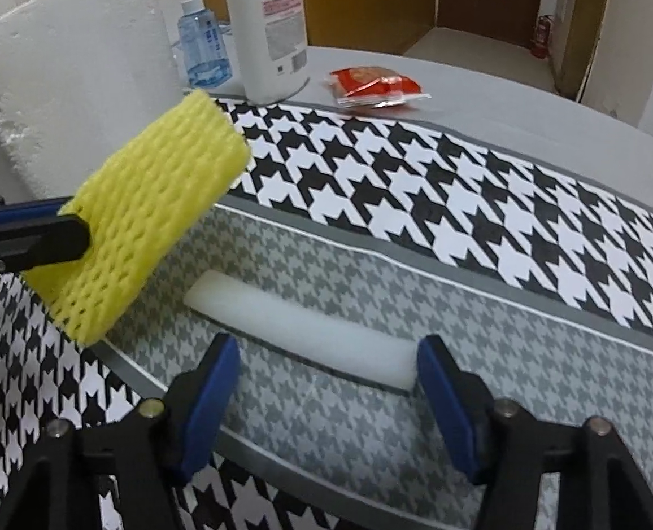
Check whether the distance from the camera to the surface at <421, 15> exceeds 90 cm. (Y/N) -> Y.
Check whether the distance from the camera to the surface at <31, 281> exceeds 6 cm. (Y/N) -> Y.
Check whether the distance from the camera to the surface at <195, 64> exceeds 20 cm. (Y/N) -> Y.
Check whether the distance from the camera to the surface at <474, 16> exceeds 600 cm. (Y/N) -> N.
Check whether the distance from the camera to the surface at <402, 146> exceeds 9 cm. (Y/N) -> Y.
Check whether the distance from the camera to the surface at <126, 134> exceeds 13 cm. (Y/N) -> Y.
